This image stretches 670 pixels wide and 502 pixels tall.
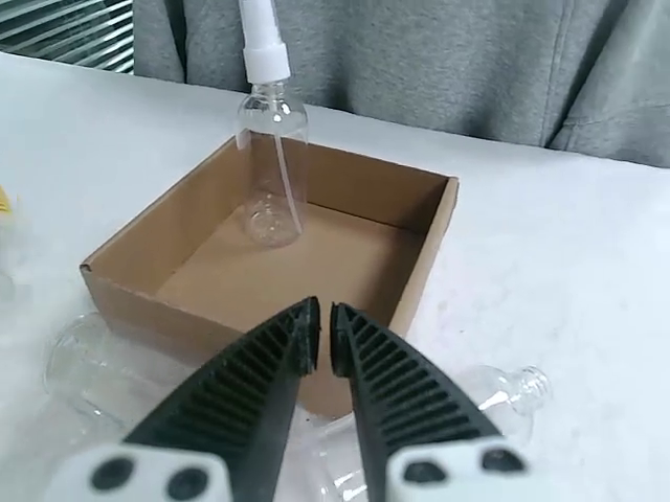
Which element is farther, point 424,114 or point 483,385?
point 424,114

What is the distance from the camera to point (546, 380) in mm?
245

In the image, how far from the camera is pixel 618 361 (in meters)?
0.26

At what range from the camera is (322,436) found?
0.713ft

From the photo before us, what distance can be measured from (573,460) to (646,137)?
287mm

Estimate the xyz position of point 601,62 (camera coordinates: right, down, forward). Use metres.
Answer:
(0.191, -0.142, 0.355)

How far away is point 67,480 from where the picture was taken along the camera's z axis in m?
0.07

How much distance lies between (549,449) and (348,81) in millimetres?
338

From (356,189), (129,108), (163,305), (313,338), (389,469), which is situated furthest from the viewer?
(129,108)

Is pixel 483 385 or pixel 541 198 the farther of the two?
pixel 541 198

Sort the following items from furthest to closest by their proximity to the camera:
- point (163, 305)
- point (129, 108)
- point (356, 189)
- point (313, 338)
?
point (129, 108) → point (356, 189) → point (163, 305) → point (313, 338)

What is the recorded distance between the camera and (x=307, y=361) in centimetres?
12.8

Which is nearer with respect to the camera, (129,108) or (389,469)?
(389,469)

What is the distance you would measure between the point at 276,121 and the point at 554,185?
234 mm

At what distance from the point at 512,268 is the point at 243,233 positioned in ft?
0.58

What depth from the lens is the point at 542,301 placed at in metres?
0.29

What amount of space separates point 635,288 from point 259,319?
0.24 metres

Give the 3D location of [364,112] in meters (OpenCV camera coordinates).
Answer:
(0.018, -0.129, 0.439)

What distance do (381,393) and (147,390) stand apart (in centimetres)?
17.4

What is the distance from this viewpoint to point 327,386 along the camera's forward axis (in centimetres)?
20.3

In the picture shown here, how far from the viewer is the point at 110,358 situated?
0.798 feet

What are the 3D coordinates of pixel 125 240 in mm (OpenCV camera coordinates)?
(-111, -6, 239)

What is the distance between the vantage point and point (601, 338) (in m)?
0.27
